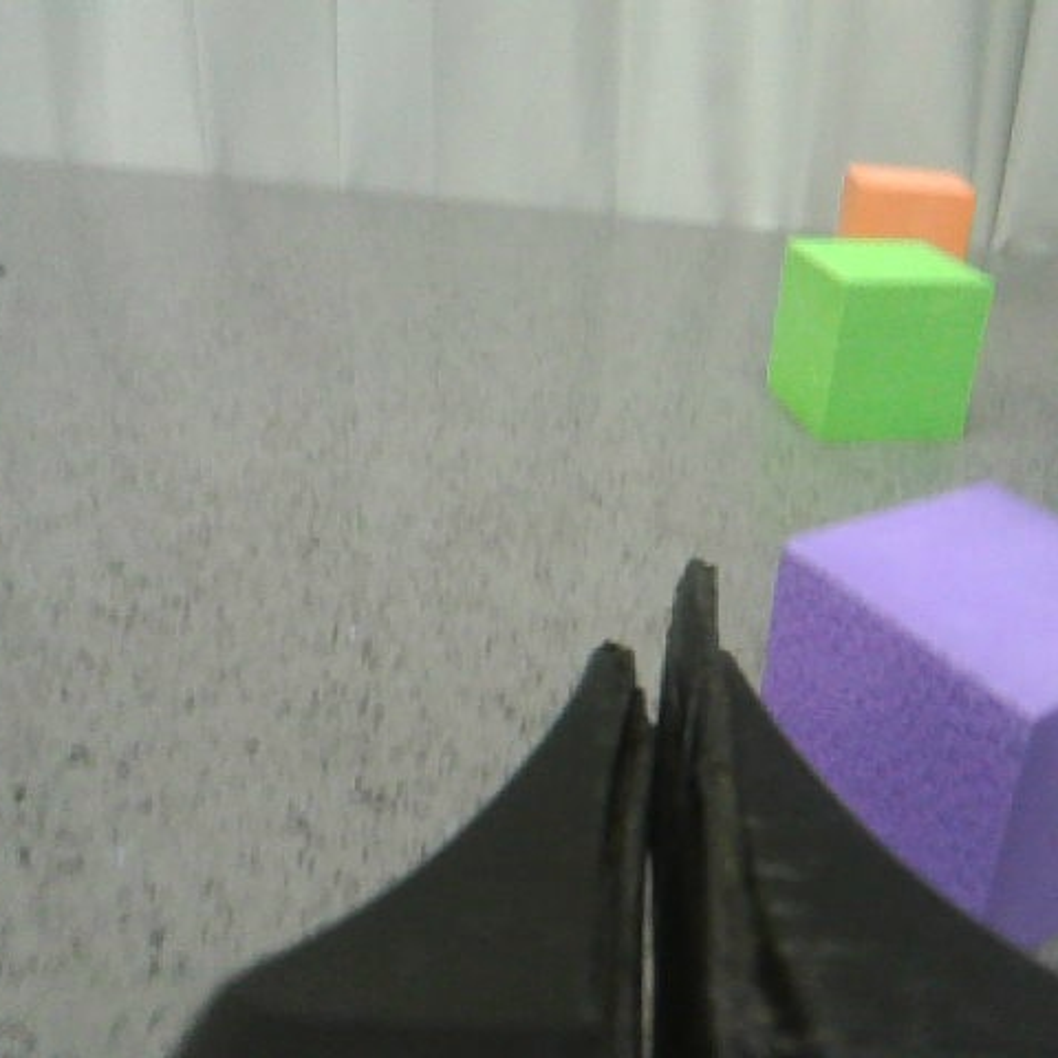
> Panning which way, left or right, would be sensible if you want the green cube located at (880, 318) centred in the shot?
right
> Would the block located at (988, 677) take up more of the picture if it were relocated to the green cube located at (880, 318)'s position?
no
> Is the green cube located at (880, 318) closer to the left or right edge of the photo?
right
> To reach the block located at (988, 677) from the image centre, should the gripper move away from or towards the image's right edge?
towards
